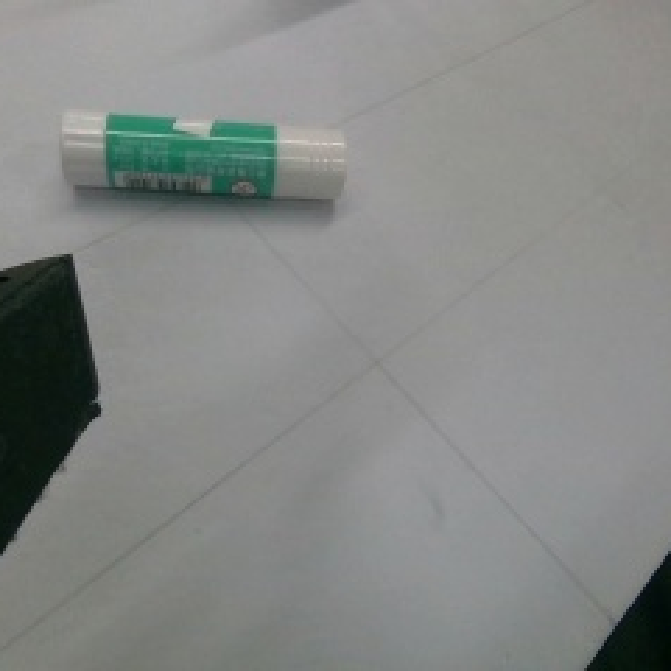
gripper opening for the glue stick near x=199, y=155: 1.0 in
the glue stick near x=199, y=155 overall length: 3.8 in
